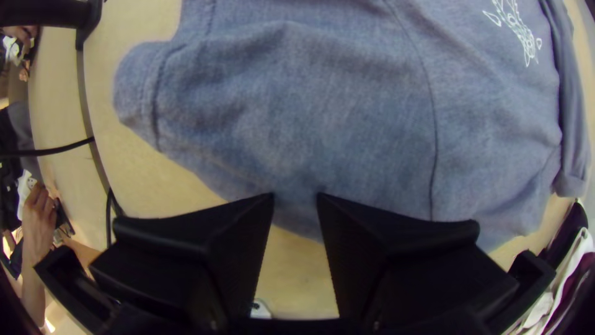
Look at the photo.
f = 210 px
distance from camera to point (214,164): 0.11 m.
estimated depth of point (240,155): 0.11 m.
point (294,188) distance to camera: 0.11 m.
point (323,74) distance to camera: 0.10 m.
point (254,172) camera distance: 0.11 m.
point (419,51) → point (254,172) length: 0.11 m.
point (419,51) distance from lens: 0.09 m.
